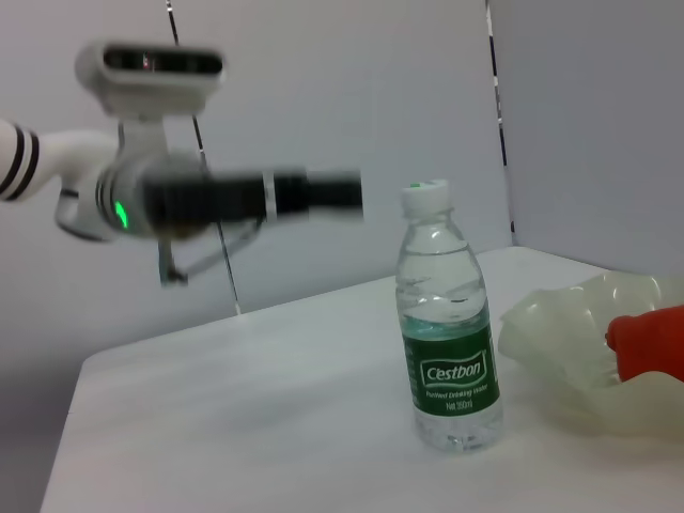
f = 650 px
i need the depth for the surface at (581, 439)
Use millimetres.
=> I'd say 432 millimetres.
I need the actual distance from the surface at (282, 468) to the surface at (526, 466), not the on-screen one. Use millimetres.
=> roughly 169 millimetres
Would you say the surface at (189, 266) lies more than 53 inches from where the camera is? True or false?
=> False
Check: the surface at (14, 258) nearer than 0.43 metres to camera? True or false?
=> False
